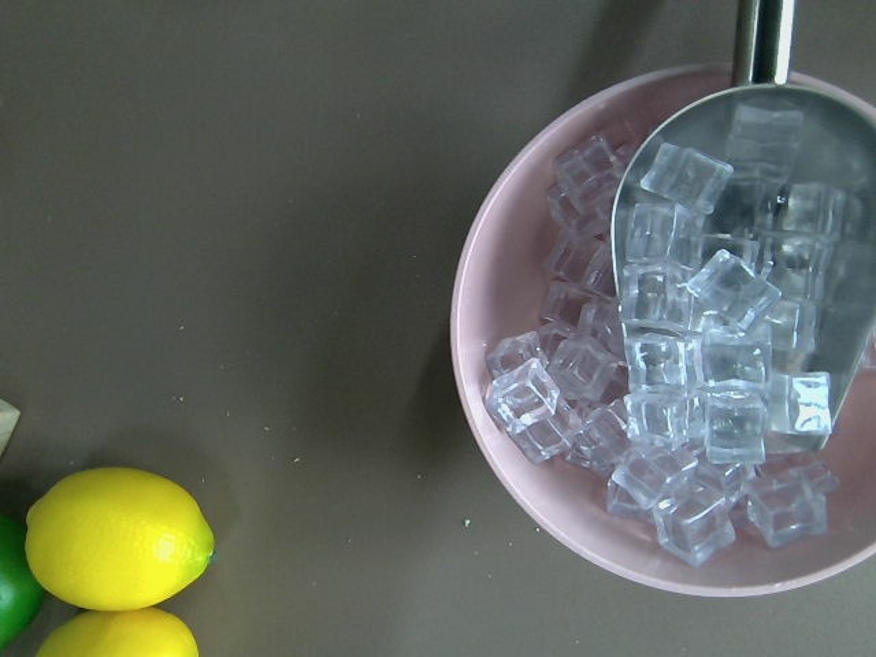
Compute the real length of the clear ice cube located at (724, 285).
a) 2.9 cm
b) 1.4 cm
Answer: a) 2.9 cm
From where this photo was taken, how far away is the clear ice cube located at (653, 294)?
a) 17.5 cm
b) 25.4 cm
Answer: b) 25.4 cm
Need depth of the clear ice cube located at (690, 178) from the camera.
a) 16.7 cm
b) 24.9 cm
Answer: b) 24.9 cm
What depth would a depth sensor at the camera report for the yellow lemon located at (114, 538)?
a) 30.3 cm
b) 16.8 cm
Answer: a) 30.3 cm
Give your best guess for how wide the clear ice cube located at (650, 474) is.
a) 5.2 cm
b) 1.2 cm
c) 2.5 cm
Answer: c) 2.5 cm
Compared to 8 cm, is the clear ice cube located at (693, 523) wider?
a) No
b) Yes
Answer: a) No
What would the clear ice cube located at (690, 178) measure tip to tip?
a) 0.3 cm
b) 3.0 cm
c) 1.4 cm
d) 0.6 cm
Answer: b) 3.0 cm
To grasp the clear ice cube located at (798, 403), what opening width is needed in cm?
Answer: 2.2 cm
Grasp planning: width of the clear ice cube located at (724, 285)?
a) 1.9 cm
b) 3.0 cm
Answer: a) 1.9 cm
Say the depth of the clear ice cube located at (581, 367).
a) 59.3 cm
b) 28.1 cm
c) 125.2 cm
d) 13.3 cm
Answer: b) 28.1 cm
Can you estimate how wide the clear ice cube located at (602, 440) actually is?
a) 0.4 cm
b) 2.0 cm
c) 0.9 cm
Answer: b) 2.0 cm
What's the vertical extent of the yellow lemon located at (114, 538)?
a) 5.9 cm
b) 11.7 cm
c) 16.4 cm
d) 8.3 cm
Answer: a) 5.9 cm
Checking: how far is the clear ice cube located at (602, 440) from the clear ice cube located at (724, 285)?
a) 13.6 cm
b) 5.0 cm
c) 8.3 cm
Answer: c) 8.3 cm
